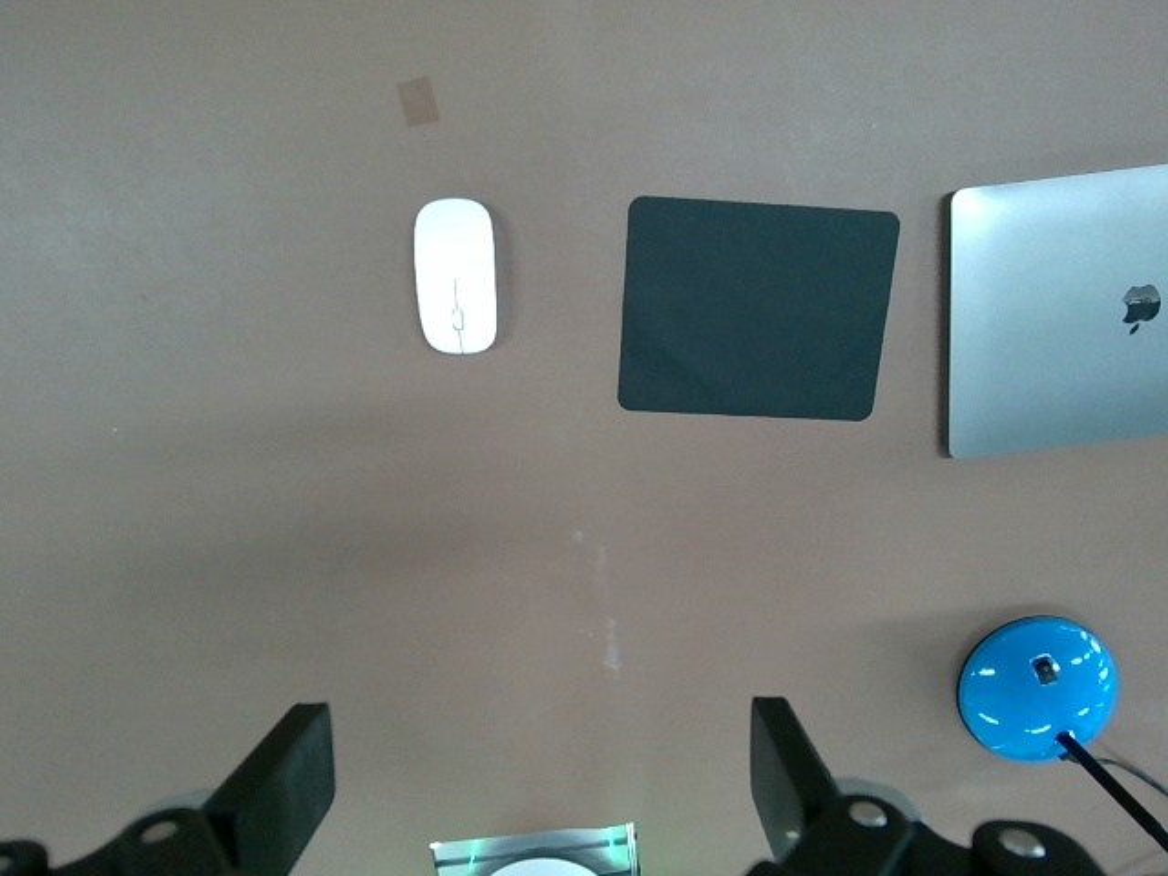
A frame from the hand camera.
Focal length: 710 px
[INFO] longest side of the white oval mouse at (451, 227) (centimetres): 11.2
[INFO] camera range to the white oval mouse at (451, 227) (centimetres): 51.5
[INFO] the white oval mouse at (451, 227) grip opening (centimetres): 5.7
